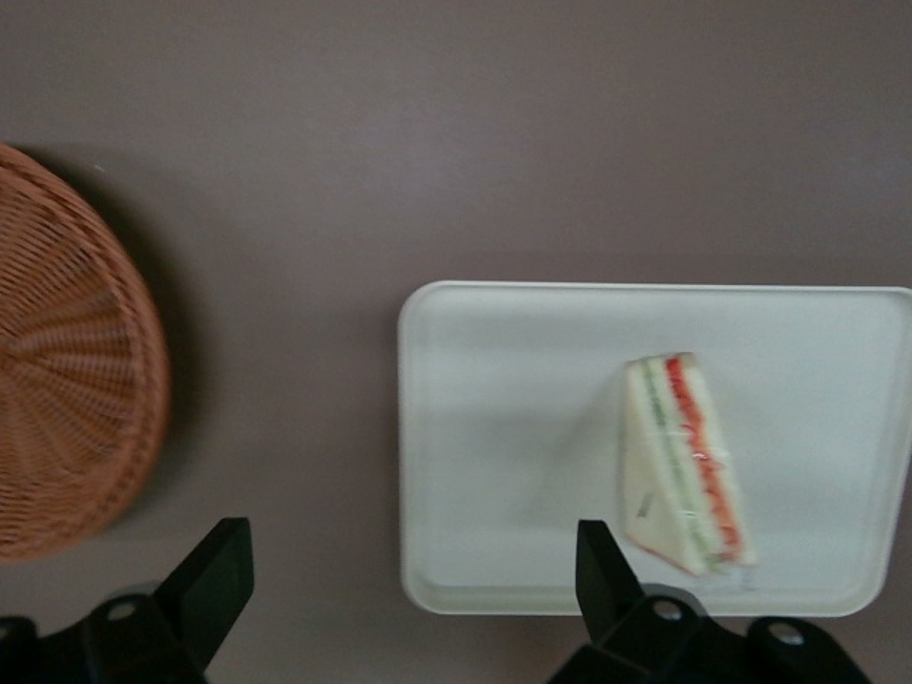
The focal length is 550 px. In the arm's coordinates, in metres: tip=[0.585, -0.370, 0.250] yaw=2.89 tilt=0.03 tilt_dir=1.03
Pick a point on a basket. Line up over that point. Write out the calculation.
Basket: pixel (64, 356)
Where the gripper would land: (444, 355)
Error right in the picture ≈ -0.269 m
Error up in the picture ≈ 0.004 m
Picture right, in the arm's axes = (cos(yaw), sin(yaw)) = (cos(2.89), sin(2.89)) = (-0.969, 0.249)
Picture up, in the arm's axes = (-sin(yaw), cos(yaw)) = (-0.249, -0.969)
Move = error right × picture right + error up × picture up = -0.269 × (-0.969, 0.249) + 0.004 × (-0.249, -0.969) = (0.260, -0.071) m
New position = tip + move = (0.585, -0.370) + (0.260, -0.071) = (0.845, -0.441) m
Length of the move = √(0.260² + (-0.071)²) = 0.270 m
Already lined up (within 0.02 m)? 0.270 ≥ 0.02, so no
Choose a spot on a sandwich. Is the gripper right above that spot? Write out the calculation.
Sandwich: pixel (681, 465)
Where the gripper would land: (444, 355)
Error right in the picture ≈ 0.152 m
Error up in the picture ≈ -0.059 m
Picture right, in the arm's axes = (cos(yaw), sin(yaw)) = (cos(2.89), sin(2.89)) = (-0.969, 0.249)
Picture up, in the arm's axes = (-sin(yaw), cos(yaw)) = (-0.249, -0.969)
Move = error right × picture right + error up × picture up = 0.152 × (-0.969, 0.249) + (-0.059) × (-0.249, -0.969) = (-0.133, 0.095) m
New position = tip + move = (0.585, -0.370) + (-0.133, 0.095) = (0.452, -0.275) m
Length of the move = √((-0.133)² + 0.095²) = 0.163 m
Lined up (within 0.02 m)? 0.163 ≥ 0.02, so no
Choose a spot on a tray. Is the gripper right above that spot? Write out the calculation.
Tray: pixel (485, 426)
Where the gripper would land: (444, 355)
Error right in the picture ≈ 0.029 m
Error up in the picture ≈ -0.054 m
Picture right, in the arm's axes = (cos(yaw), sin(yaw)) = (cos(2.89), sin(2.89)) = (-0.969, 0.249)
Picture up, in the arm's axes = (-sin(yaw), cos(yaw)) = (-0.249, -0.969)
Move = error right × picture right + error up × picture up = 0.029 × (-0.969, 0.249) + (-0.054) × (-0.249, -0.969) = (-0.015, 0.060) m
New position = tip + move = (0.585, -0.370) + (-0.015, 0.060) = (0.570, -0.310) m
Length of the move = √((-0.015)² + 0.060²) = 0.062 m
Lined up (within 0.02 m)? 0.062 ≥ 0.02, so no
